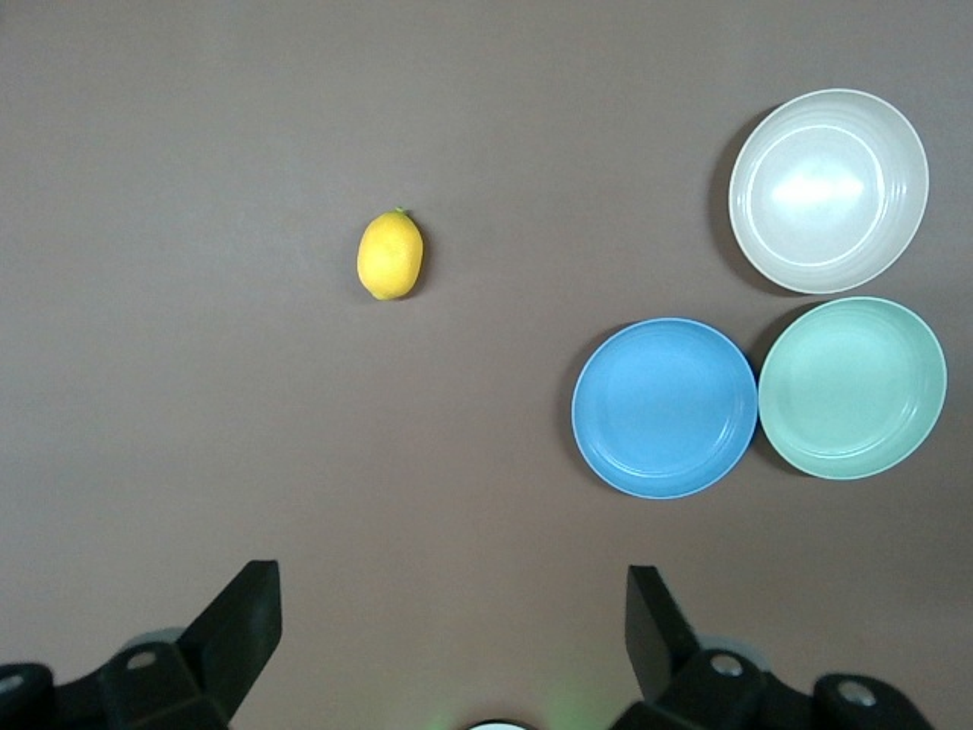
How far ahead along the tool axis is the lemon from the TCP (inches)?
16.3 in
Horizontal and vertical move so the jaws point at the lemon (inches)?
Left by 3.4 in, up by 5.6 in
